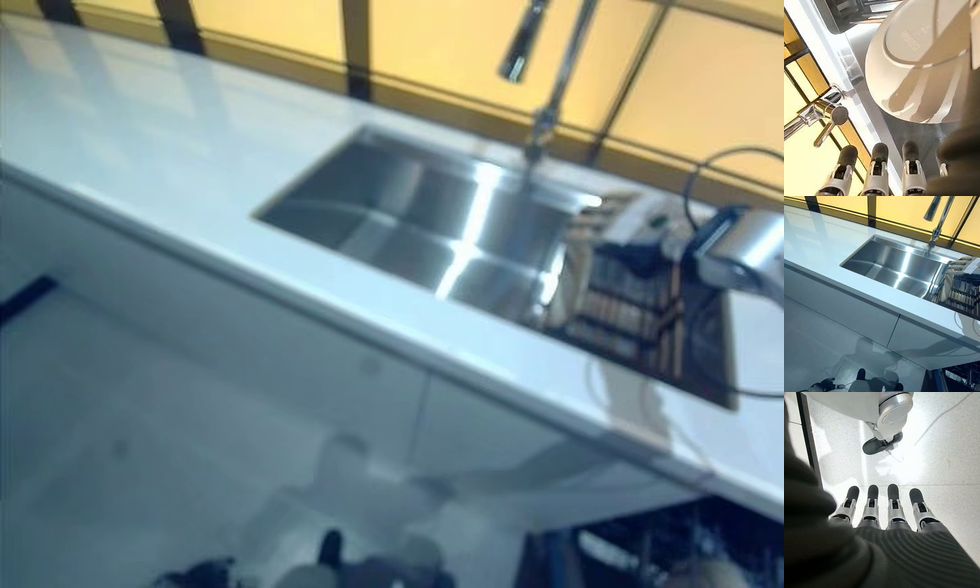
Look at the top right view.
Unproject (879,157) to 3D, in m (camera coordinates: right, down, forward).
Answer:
(-0.001, 0.035, 0.122)

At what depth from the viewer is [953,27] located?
0.19m

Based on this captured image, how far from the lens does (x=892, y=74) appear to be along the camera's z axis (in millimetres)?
201

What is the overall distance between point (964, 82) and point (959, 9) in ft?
0.26

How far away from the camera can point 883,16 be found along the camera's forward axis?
0.36 m

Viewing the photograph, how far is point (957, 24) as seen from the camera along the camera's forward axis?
185 millimetres

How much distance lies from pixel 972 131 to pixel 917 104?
13.1 cm

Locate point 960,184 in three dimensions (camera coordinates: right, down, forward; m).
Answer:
(0.019, 0.021, 0.049)

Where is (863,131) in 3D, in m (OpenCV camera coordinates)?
(-0.049, 0.093, 0.572)

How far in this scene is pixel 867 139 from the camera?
23.13 inches

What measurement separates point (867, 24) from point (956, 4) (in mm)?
208

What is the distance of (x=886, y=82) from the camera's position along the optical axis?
20.4cm

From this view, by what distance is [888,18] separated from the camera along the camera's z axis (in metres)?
0.24

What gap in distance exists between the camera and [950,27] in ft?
0.62

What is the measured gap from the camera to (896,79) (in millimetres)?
197
